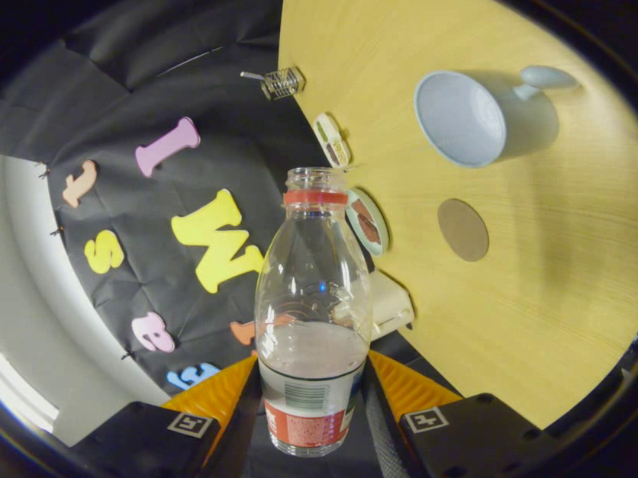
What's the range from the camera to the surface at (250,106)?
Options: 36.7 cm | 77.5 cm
77.5 cm
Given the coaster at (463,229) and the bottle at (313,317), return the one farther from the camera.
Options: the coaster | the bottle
the coaster
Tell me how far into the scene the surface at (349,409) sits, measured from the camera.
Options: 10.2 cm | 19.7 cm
10.2 cm
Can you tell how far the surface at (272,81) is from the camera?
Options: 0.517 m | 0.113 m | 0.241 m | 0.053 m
0.517 m
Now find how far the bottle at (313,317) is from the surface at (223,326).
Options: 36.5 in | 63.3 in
36.5 in
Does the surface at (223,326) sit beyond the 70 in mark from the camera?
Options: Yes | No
No
